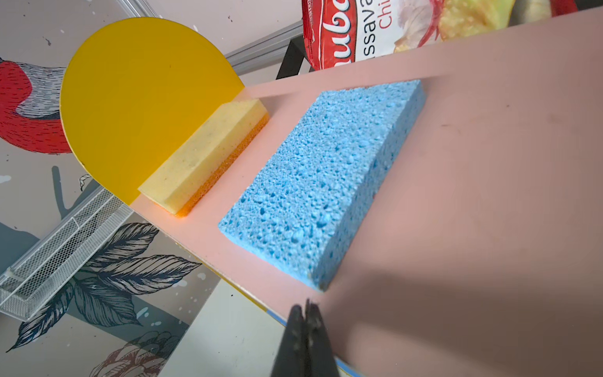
more distant: pixel 548,199 or pixel 420,107: pixel 420,107
distance pixel 267,306 to the blue sponge near 320,183: 5.8cm
direct distance pixel 420,107–pixel 293,178: 8.3cm
pixel 359,170 depth (from camera): 12.4cm
